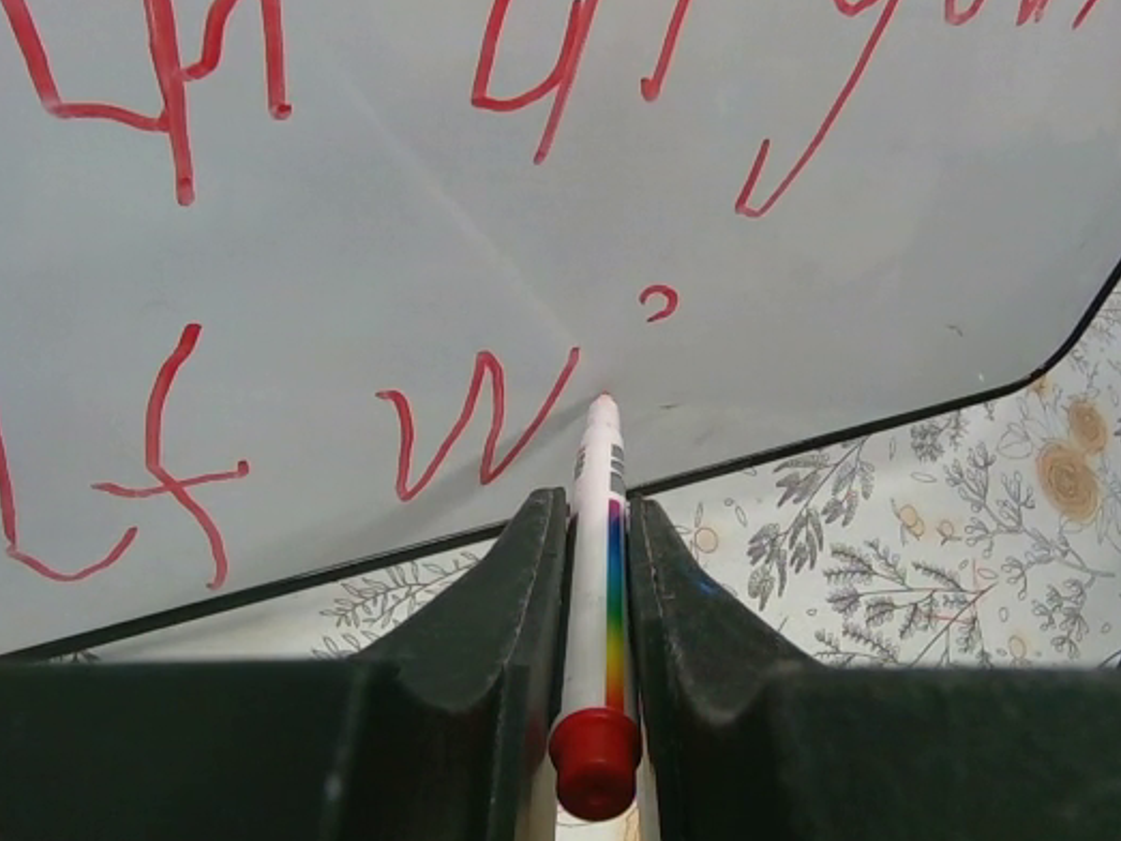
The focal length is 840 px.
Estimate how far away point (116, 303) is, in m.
0.143
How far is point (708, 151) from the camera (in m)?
0.175
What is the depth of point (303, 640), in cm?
23.1
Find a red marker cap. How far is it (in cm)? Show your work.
Location: (592, 747)
Opposite edges: (594, 709), (594, 820)
Size in the image = 820 - 709 = 111 px
Physical size ≈ 1.1 cm
Depth = focal length * physical size / size in the image = 840 * 1.1 / 111 = 8.3 cm
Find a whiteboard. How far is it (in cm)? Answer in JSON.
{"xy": [326, 185], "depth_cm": 14.4}
